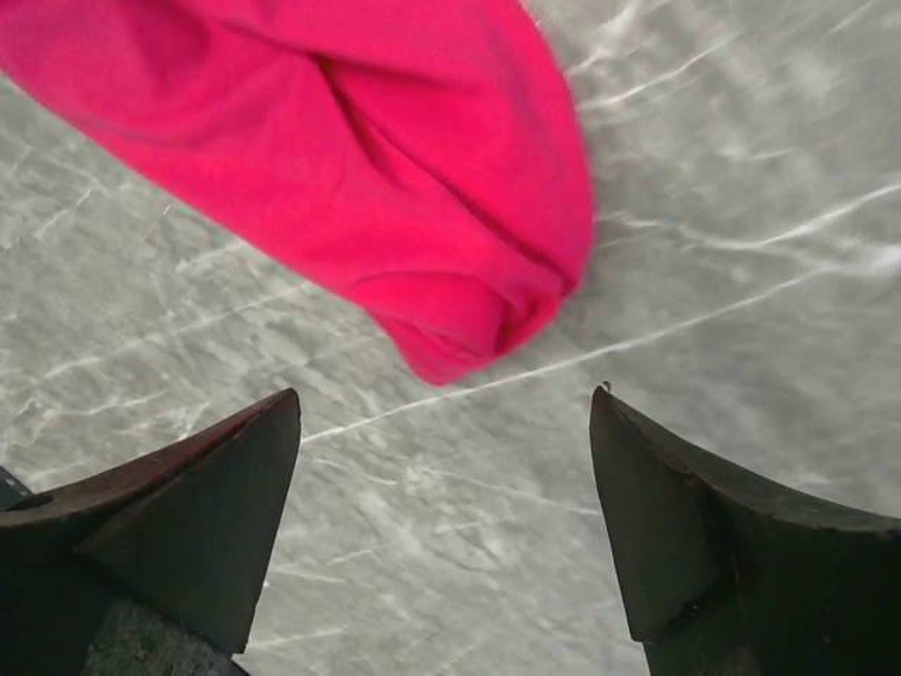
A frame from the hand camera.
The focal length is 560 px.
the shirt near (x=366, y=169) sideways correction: Left 0.032 m.
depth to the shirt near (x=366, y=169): 0.214 m.
